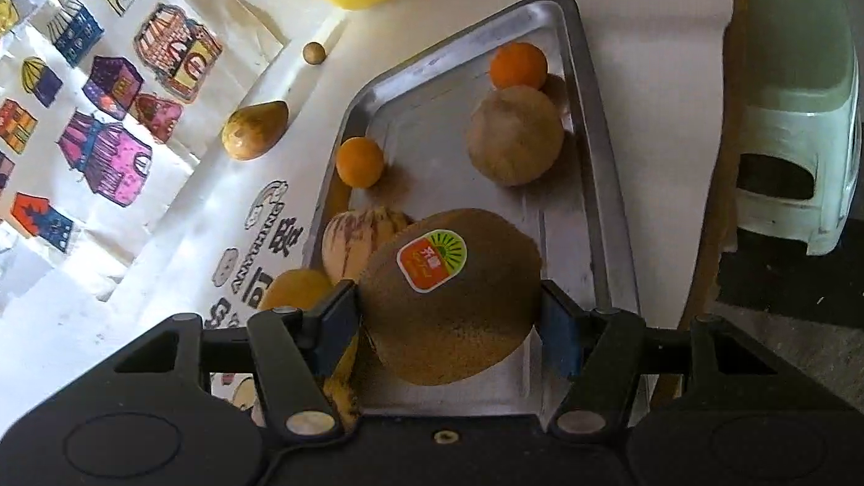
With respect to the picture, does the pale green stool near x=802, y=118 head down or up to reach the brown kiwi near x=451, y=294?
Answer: down
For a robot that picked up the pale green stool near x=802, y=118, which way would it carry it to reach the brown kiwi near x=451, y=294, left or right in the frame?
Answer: left
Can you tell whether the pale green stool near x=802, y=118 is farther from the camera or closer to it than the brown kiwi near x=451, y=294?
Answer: farther
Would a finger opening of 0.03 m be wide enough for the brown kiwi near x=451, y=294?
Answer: nope
